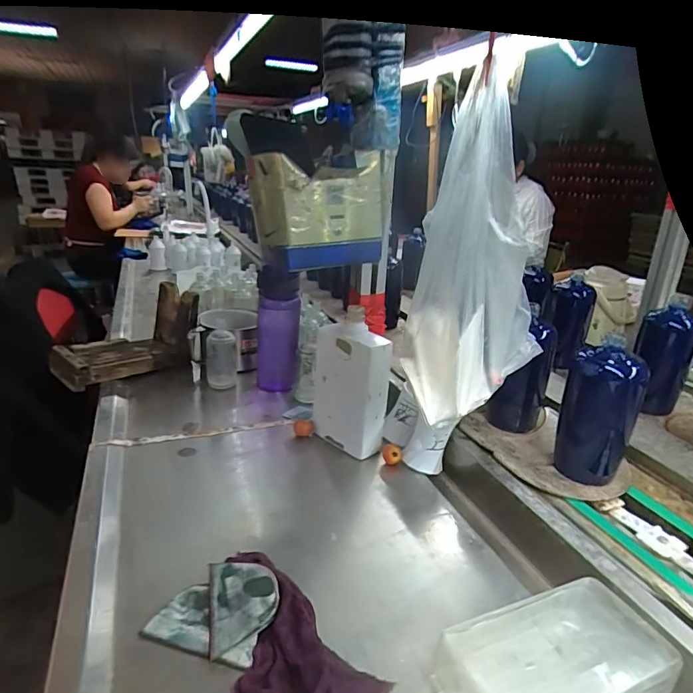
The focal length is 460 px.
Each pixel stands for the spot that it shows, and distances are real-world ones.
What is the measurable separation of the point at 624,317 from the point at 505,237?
806 mm

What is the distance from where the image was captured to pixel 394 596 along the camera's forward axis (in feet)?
1.457

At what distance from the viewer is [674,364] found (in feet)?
2.483

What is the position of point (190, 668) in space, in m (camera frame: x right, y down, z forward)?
(-0.123, 0.254, 0.365)

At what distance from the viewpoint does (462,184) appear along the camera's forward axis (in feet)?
1.433

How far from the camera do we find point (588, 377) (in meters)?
0.577

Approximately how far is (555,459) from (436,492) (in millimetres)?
171

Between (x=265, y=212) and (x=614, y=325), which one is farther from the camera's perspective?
(x=614, y=325)

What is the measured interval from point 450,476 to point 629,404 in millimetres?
250

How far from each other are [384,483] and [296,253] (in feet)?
1.058

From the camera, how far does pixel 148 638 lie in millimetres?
384

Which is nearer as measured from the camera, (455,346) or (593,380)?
(455,346)

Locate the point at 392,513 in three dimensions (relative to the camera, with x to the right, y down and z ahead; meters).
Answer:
(0.055, 0.200, 0.555)

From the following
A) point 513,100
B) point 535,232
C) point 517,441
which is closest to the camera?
point 517,441

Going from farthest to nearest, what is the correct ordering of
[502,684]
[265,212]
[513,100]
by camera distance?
1. [513,100]
2. [265,212]
3. [502,684]

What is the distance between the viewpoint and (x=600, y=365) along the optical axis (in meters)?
0.565

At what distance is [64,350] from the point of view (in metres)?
0.813

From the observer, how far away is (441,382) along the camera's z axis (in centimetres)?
46.0

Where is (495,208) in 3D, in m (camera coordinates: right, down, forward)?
(0.144, -0.134, 0.449)

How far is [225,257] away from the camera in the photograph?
1.647 meters

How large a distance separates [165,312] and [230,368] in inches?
8.94

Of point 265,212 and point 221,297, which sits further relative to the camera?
point 221,297

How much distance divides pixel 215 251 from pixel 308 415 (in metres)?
0.979
